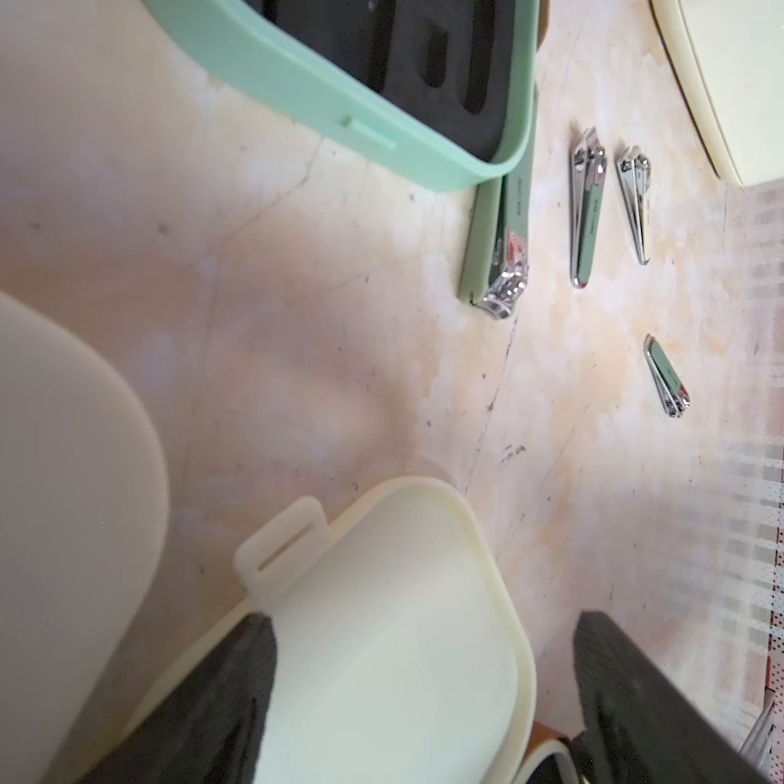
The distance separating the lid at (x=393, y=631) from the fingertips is 37 millimeters.
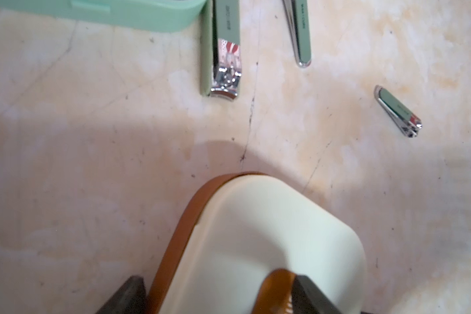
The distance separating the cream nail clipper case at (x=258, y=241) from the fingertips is 27 millimeters.
